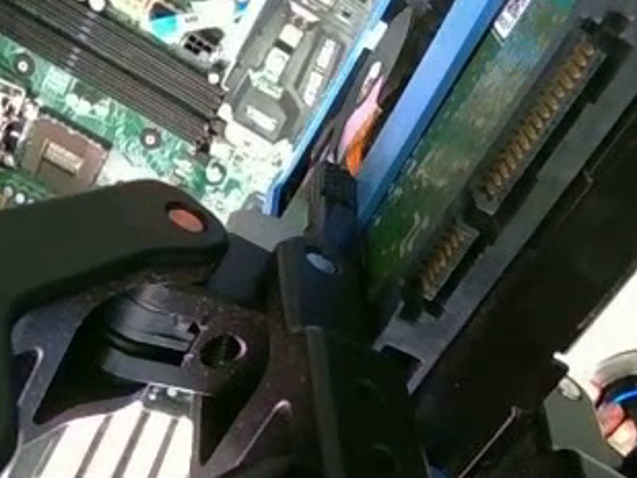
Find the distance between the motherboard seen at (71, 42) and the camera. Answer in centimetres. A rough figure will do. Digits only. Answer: 42
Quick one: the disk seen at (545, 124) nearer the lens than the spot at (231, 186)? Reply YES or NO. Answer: YES.
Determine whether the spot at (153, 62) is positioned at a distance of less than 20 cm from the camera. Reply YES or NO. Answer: NO.
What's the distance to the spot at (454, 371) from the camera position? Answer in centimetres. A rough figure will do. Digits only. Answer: 12
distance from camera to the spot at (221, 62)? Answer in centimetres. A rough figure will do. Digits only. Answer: 42
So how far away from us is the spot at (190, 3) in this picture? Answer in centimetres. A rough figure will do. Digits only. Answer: 41
